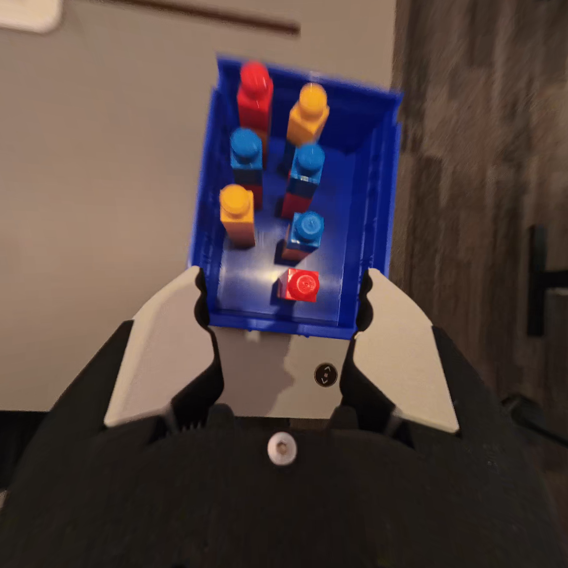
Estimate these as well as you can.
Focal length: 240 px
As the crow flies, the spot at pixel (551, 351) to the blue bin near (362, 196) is 62.7 in.
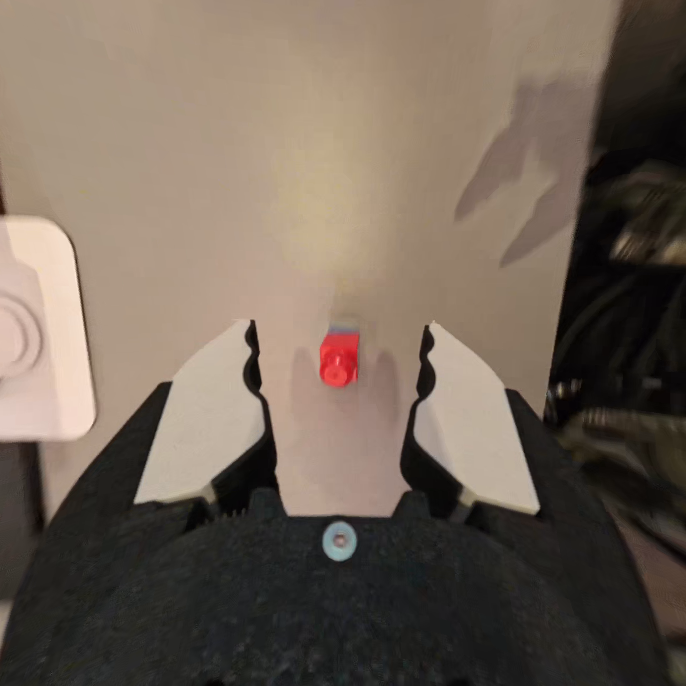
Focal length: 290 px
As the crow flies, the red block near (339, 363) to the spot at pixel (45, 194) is 13.2 in.
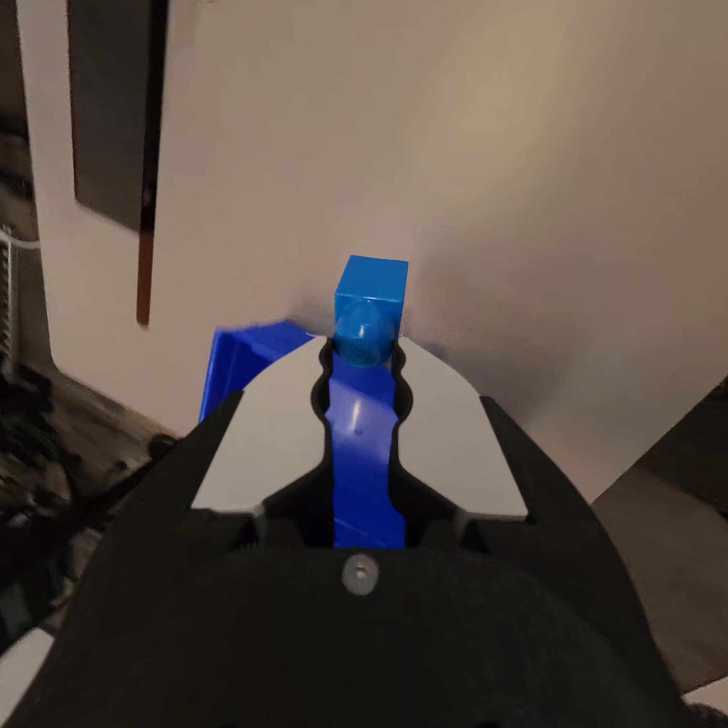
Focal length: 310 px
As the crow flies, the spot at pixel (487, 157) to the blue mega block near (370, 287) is 7.9 in.
